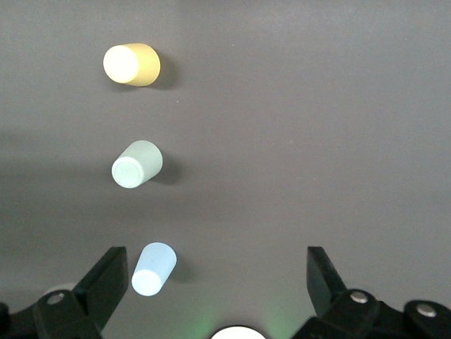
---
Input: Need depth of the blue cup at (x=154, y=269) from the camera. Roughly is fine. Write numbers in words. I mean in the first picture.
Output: Five hundred seventy-one millimetres
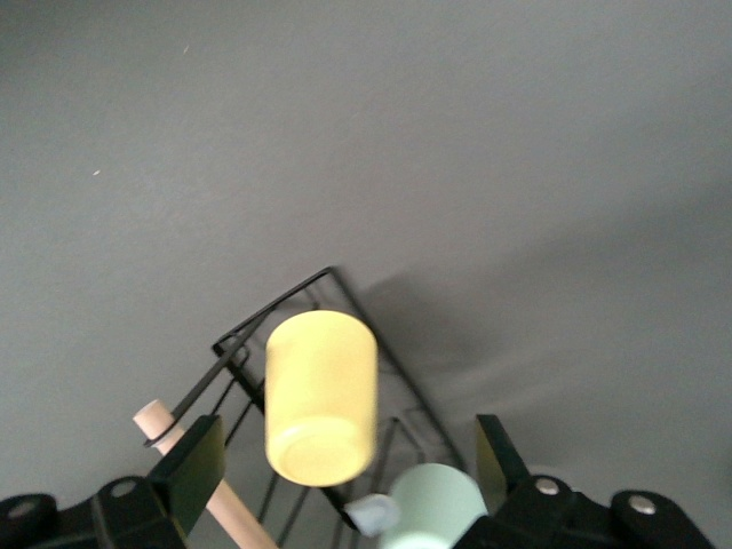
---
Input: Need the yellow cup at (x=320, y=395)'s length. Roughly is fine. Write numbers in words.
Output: One hundred one millimetres
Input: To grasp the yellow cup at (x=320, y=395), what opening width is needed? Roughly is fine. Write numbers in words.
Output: Sixty-six millimetres
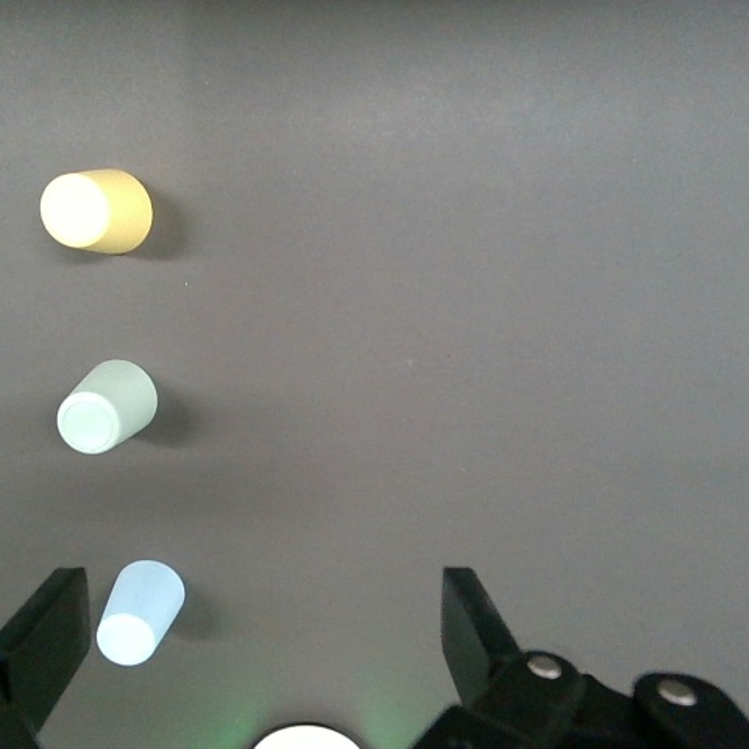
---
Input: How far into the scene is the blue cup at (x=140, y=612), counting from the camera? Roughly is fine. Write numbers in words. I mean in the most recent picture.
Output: Five hundred seventy-three millimetres
